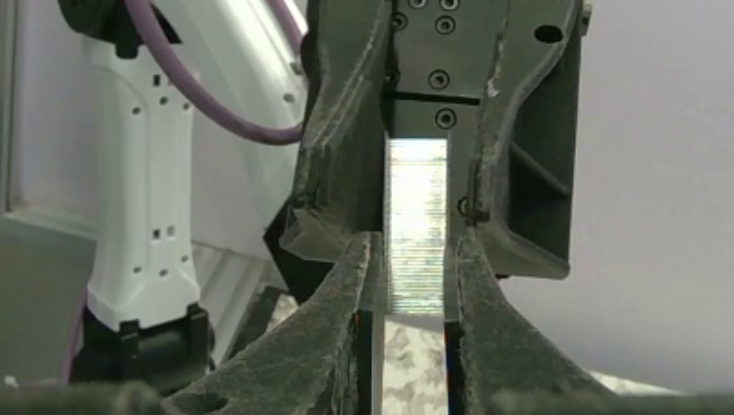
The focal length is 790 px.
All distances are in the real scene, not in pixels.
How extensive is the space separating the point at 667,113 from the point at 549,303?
253 mm

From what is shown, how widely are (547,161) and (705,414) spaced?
0.627 feet

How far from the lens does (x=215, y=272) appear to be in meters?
0.878

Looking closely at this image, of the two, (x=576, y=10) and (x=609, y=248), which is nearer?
(x=576, y=10)

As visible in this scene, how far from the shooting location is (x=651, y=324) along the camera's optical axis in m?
0.881

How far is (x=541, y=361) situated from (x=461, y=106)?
6.07 inches

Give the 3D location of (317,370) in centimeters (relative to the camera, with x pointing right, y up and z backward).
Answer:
(-0.5, -1.7, -8.6)

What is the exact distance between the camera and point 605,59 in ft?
2.457

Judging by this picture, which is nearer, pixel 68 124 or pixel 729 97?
pixel 729 97

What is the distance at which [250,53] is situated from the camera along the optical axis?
0.399 metres

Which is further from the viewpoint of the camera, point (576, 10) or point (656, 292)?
point (656, 292)

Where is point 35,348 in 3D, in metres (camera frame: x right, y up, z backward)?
(-0.285, -0.121, -0.731)

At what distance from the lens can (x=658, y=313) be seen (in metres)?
0.873

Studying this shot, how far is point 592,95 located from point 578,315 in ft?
0.866

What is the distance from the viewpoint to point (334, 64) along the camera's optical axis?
206 mm

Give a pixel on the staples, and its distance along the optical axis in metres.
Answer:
(416, 226), 0.143 metres

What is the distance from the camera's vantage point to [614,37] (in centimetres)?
73.7

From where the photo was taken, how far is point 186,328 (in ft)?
1.920
